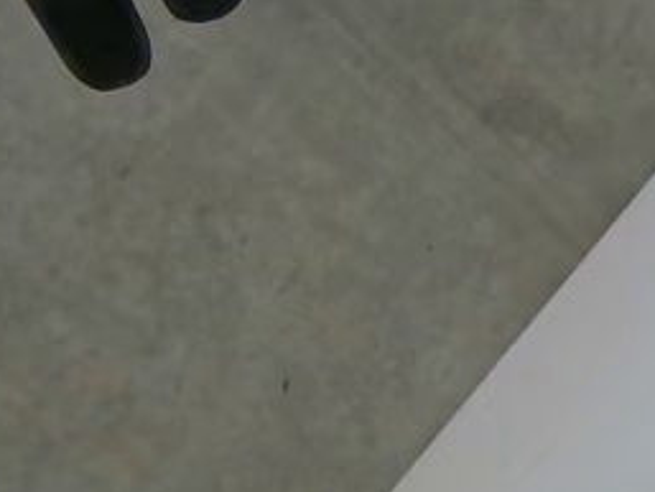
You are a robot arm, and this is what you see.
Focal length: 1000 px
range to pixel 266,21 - 25.9 inches.
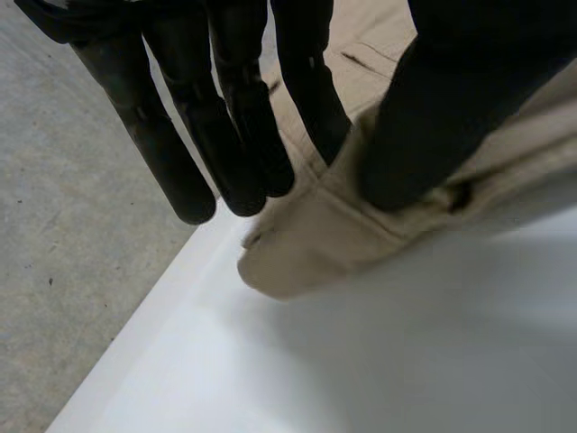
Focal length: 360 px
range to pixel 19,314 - 15.4 inches.
